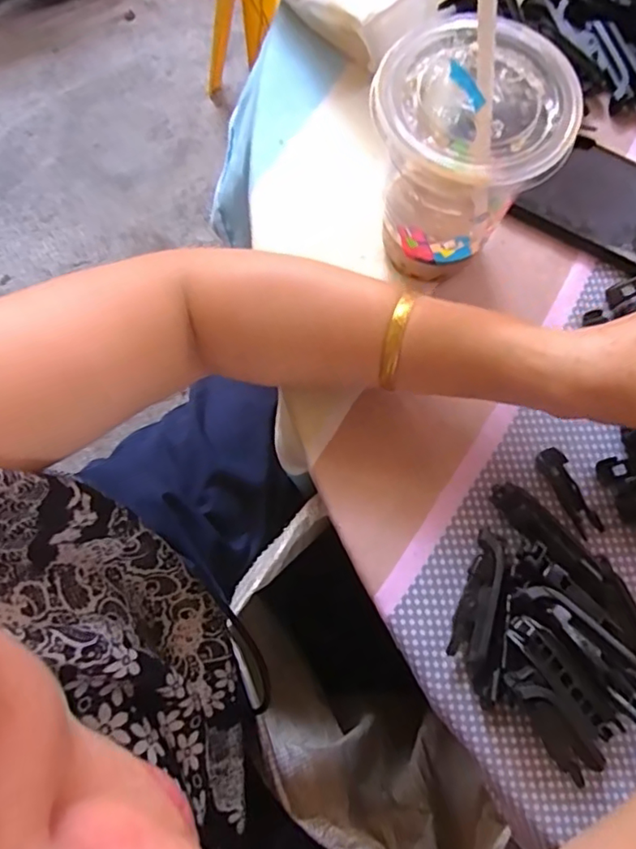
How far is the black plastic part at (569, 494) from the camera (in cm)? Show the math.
Opposite edges: (545, 449), (600, 532)
Physical span: about 5.9 cm
Apparent span = sqrt((600 - 545)^2 + (532 - 449)^2) = 100 px
Focal length: about 570 px
Distance = focal length * physical span / apparent span = 570 * 5.9 / 100 = 33.6 cm
